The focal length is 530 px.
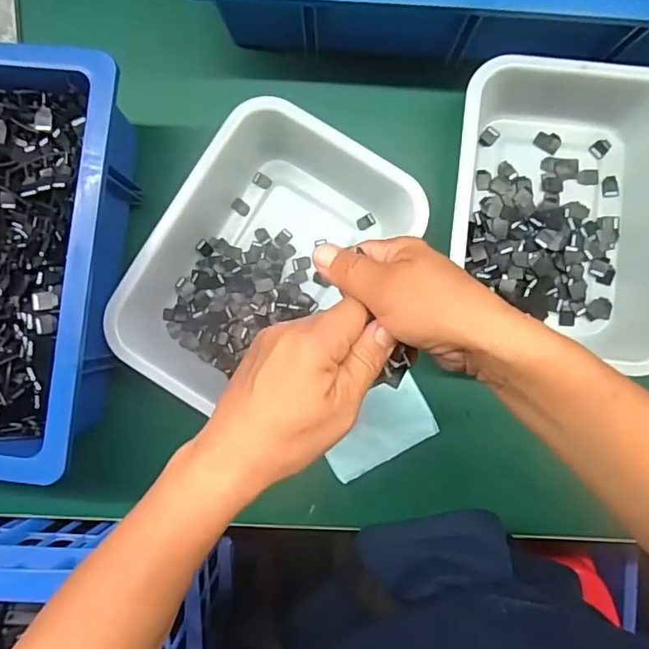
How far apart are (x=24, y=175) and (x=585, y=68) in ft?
1.53

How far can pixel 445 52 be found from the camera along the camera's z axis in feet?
1.48

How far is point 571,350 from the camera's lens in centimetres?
27.8

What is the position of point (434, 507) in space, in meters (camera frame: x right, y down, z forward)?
(0.098, 0.163, 0.483)

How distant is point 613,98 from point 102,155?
0.43m

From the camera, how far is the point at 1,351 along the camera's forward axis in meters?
0.40

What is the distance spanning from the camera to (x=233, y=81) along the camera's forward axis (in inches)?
19.63

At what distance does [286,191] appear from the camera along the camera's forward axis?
486mm

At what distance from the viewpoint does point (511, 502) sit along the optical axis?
0.47m

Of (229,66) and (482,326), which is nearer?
(482,326)

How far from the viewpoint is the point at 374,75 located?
492 millimetres

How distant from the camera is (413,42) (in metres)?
0.44

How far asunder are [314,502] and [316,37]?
408 millimetres

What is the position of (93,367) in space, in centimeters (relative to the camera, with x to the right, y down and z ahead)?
(-19.5, 3.5, 44.6)

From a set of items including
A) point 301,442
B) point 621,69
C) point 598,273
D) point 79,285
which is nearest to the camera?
point 301,442

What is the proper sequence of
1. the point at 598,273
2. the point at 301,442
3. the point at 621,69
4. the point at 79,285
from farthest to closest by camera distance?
the point at 598,273, the point at 621,69, the point at 79,285, the point at 301,442

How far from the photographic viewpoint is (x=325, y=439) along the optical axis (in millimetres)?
279

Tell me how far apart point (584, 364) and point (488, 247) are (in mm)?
218

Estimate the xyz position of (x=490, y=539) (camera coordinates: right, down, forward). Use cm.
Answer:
(12.5, 16.2, 41.1)

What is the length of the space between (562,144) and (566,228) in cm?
8.0

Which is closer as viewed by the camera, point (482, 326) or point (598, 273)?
point (482, 326)

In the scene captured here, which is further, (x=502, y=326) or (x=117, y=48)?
(x=117, y=48)

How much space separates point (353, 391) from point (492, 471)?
0.25m
